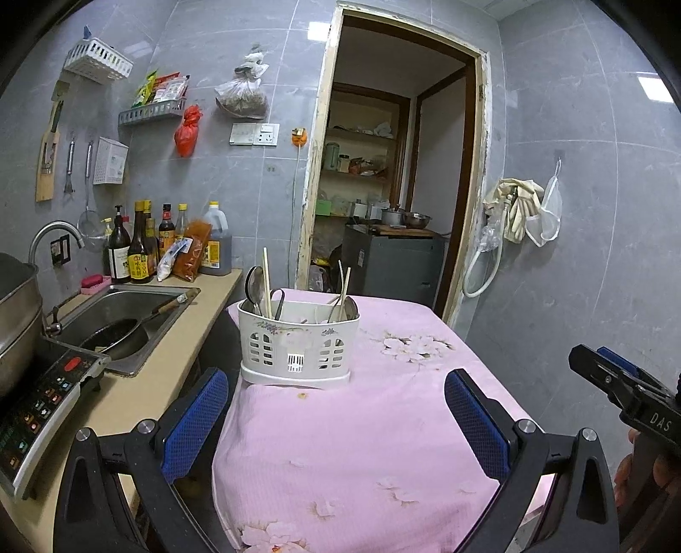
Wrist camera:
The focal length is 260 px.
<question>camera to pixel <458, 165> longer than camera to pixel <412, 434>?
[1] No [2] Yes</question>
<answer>[2]</answer>
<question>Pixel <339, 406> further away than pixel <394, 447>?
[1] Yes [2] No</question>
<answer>[1]</answer>
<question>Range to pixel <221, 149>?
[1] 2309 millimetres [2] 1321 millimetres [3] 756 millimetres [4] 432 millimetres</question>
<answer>[3]</answer>
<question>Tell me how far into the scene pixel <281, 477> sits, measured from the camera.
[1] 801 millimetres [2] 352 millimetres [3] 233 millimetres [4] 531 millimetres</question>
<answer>[3]</answer>
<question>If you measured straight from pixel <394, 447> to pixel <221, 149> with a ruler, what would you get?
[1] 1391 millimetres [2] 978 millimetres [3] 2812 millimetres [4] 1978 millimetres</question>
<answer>[2]</answer>
